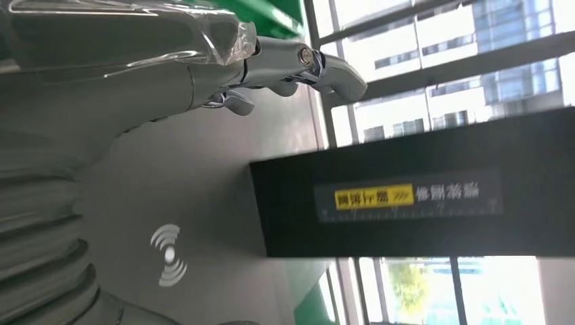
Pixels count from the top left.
- the symbol at pixel (169, 254) camera range: 29.1 centimetres
- the spot at (437, 74) distance from viewpoint: 277.4 centimetres
- the spot at (182, 226) z distance from camera: 31.2 centimetres
- nearer the camera, the spot at (464, 163) or the spot at (479, 97): the spot at (464, 163)
